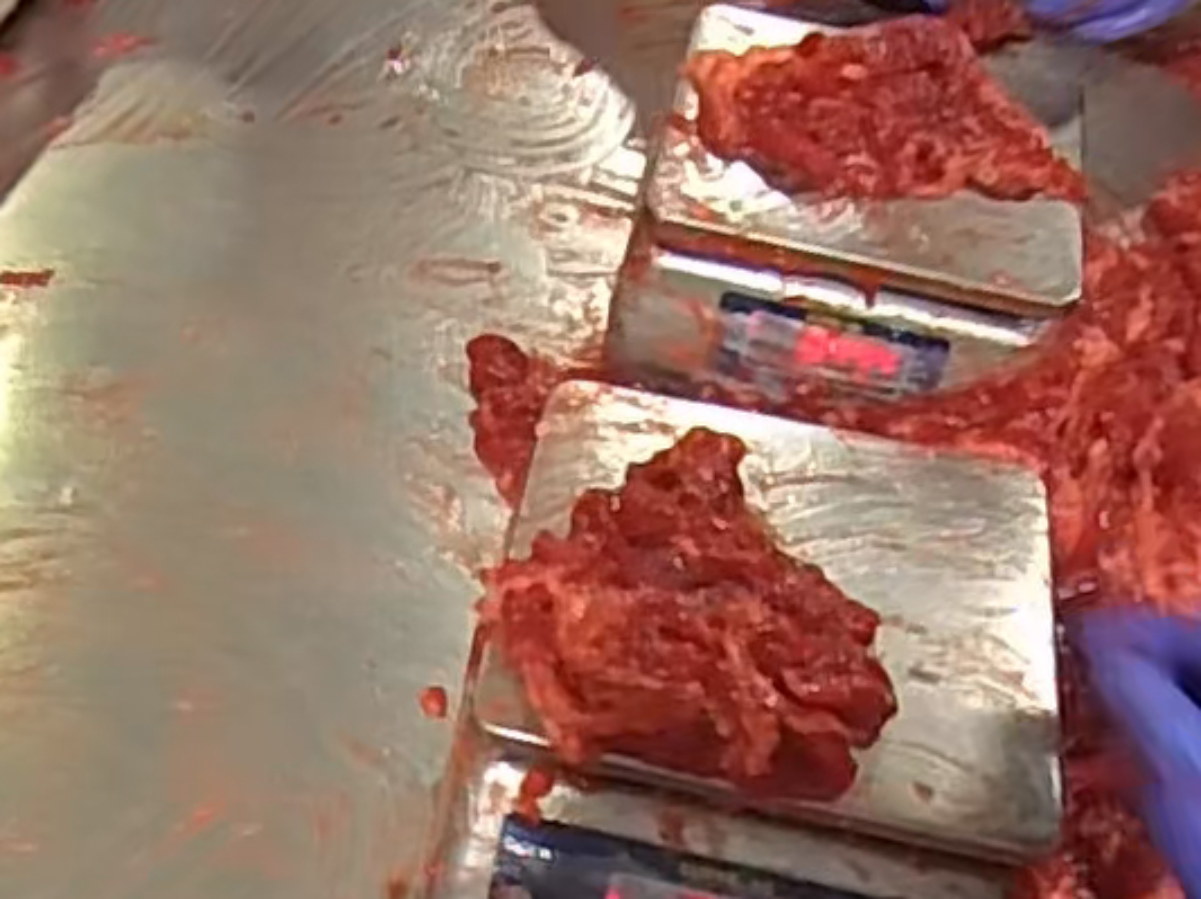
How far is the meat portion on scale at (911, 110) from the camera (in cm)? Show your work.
Edge pixels: (694, 127), (1044, 130)
True span ~ 18.6 cm
Span in the image = sqrt((1044 - 694)**2 + (130 - 127)**2) = 350 px
Focal length ~ 1370 px
Depth = focal length * true span / span in the image = 1370 * 18.6 / 350 = 72.8 cm
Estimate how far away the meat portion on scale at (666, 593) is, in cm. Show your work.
Edge pixels: (587, 489), (828, 801)
True span ~ 15.0 cm
Span in the image = sqrt((828 - 587)**2 + (801 - 489)**2) = 394 px
Depth = focal length * true span / span in the image = 1370 * 15.0 / 394 = 52.2 cm
